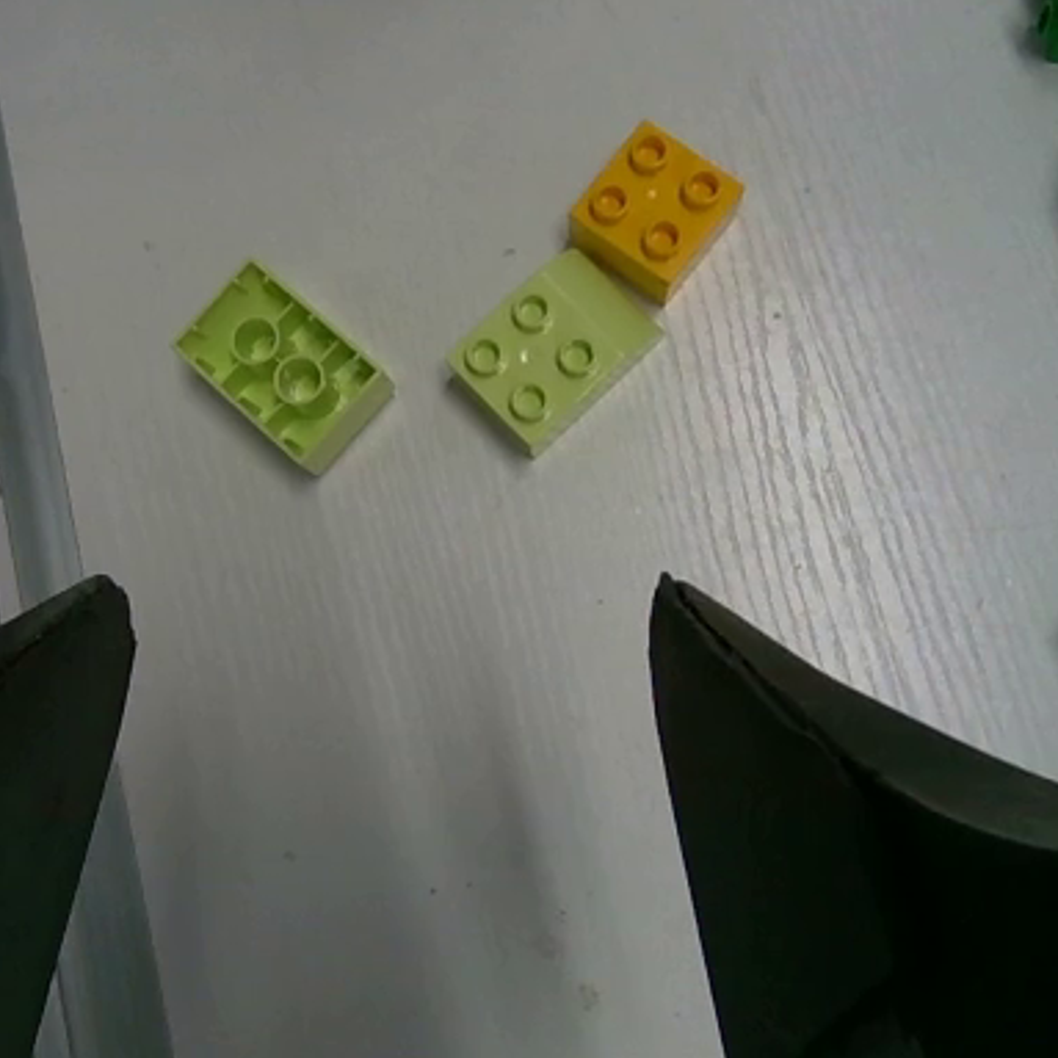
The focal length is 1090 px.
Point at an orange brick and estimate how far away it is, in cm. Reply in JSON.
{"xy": [656, 205], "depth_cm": 27.0}
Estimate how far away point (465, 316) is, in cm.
29.2
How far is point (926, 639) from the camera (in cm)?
26.4
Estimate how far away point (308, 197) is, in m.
0.30
